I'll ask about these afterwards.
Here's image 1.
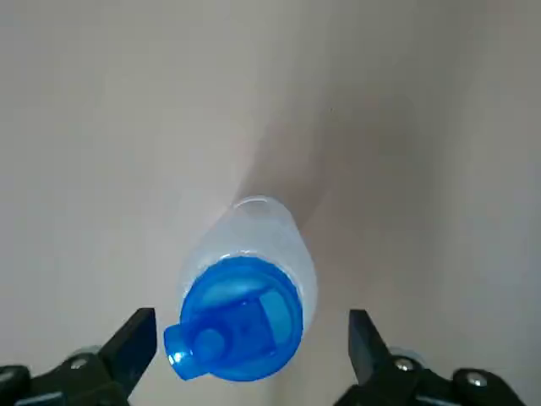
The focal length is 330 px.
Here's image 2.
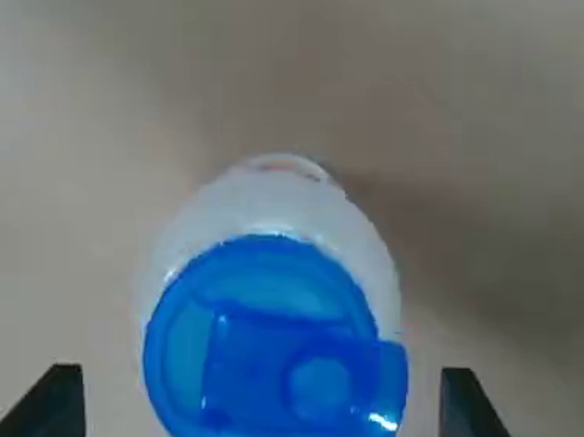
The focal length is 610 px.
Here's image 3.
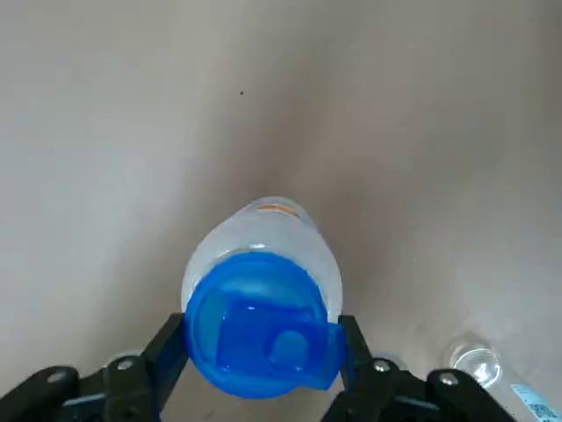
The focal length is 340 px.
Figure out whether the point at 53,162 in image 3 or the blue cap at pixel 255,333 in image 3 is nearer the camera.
blue cap at pixel 255,333 in image 3
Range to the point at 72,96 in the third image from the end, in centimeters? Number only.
37.9
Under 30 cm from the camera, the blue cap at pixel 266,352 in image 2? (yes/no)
Yes.
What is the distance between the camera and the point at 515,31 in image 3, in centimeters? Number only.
34.1
